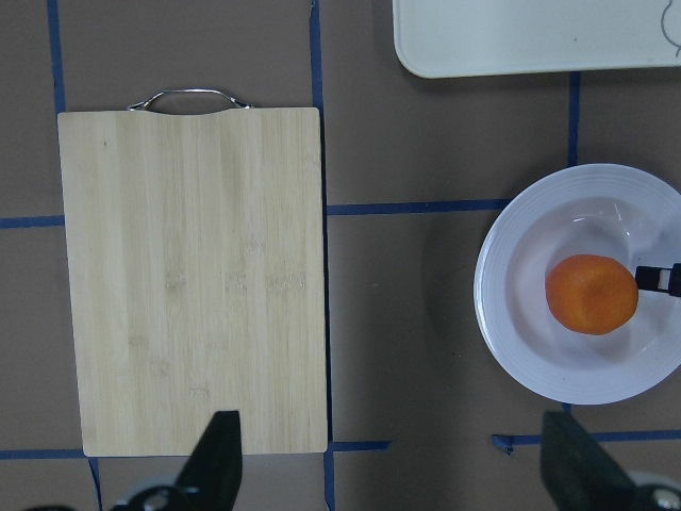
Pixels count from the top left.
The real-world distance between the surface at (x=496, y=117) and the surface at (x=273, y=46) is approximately 21.9 centimeters.
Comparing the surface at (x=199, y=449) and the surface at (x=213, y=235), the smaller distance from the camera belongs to the surface at (x=199, y=449).
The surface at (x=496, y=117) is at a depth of 46.6 centimeters.
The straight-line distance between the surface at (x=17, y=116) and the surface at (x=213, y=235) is 21.7 centimeters.
